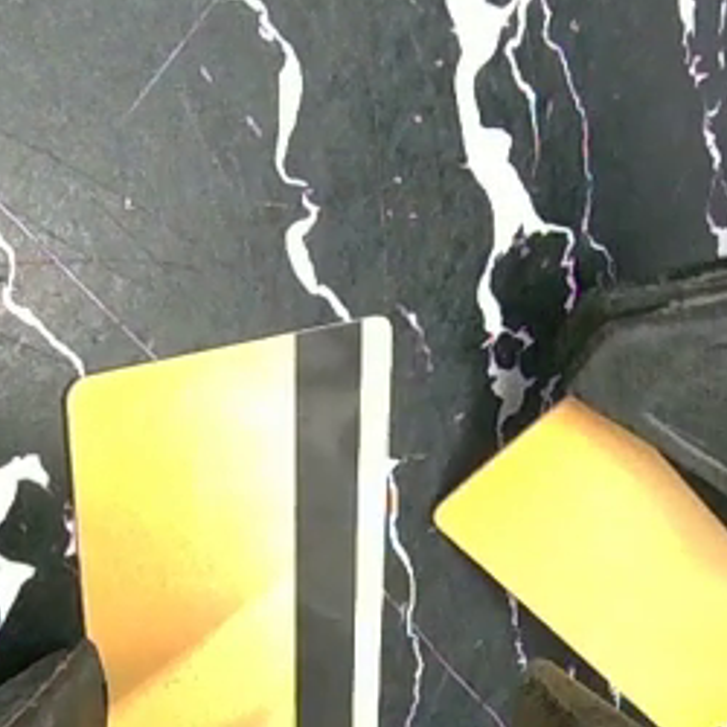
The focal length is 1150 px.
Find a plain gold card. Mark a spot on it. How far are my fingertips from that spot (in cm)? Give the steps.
Where the fingertips would meet: at (296, 682), depth ≈ 14.9 cm
Plain gold card: at (623, 565), depth ≈ 20.0 cm
Ahead = object depth − fingertip depth = 20.0 − 14.9 = 5.1 cm
Right of the fingertips ≈ 5.7 cm
Down from the fingertips ≈ -1.4 cm
Straight-line distance = √(ahead² + right² + down²) = √(5.1² + 5.7² + (-1.4)²) = 7.8 cm
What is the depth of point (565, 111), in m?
0.178
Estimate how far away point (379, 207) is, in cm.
15.9
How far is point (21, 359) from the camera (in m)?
0.131
